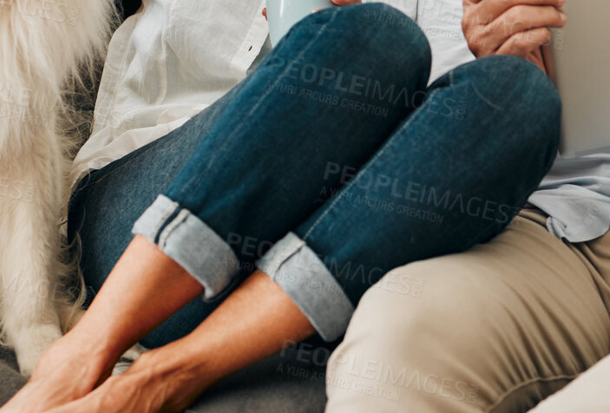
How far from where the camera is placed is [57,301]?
146cm

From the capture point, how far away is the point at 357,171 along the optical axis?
4.06 feet

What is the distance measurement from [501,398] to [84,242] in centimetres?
62

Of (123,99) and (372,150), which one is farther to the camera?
(123,99)

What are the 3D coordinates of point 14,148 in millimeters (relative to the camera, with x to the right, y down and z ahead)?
(-362, -74, 1377)

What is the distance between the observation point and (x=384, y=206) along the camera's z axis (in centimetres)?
115

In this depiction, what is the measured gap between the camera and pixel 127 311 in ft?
3.87

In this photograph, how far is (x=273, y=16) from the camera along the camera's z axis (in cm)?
131

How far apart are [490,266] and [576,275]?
14 centimetres

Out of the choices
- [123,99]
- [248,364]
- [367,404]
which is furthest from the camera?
[123,99]

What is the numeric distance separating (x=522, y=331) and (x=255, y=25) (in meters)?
0.67

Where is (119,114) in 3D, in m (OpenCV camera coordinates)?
(-0.27, -0.14, 1.59)

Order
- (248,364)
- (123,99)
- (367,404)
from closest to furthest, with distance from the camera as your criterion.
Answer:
(367,404) < (248,364) < (123,99)

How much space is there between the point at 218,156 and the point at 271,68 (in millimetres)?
116

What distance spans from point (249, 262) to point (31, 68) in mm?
368

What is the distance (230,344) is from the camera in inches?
45.9

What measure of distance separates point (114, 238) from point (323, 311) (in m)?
0.36

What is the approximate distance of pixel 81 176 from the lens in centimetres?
155

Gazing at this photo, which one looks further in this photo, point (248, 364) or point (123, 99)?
point (123, 99)

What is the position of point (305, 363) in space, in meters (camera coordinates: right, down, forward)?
(0.00, 0.18, 1.25)

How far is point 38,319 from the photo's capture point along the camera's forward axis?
4.54 feet

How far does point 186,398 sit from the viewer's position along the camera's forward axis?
3.82 feet
